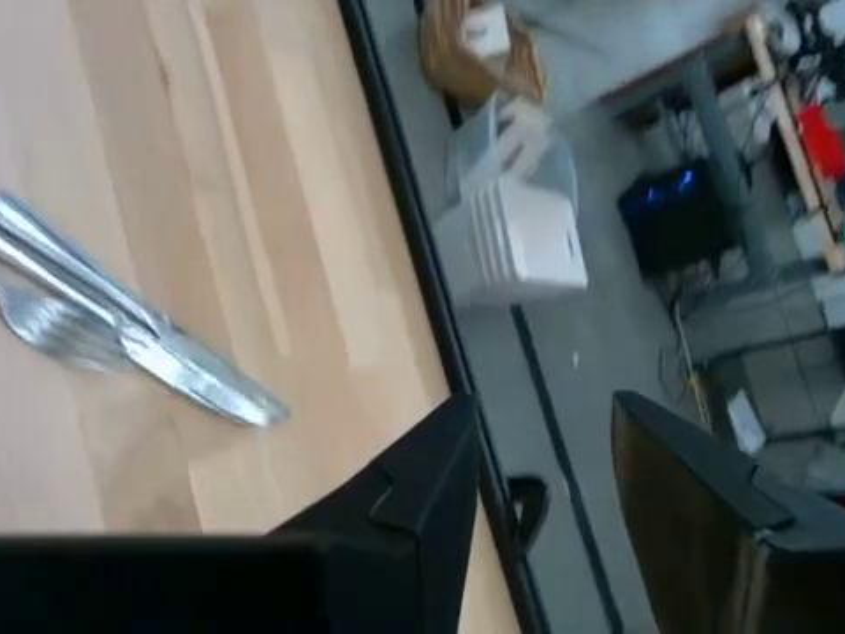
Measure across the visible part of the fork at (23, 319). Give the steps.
Real span ≈ 2.7 cm
Edge pixels: (16, 335), (36, 291)
Span in pixels = sqrt((36 - 16)^2 + (335 - 291)^2) = 48 px
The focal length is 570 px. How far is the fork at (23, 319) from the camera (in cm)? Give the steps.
Distance from the camera = focal length * real span / span in pixels = 570 * 2.7 / 48 = 32.1 cm
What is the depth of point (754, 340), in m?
3.35
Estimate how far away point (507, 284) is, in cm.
162.8
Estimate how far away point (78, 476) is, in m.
0.31
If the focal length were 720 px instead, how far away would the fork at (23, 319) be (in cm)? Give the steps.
Distance from the camera = focal length * real span / span in pixels = 720 * 2.7 / 48 = 40.5 cm
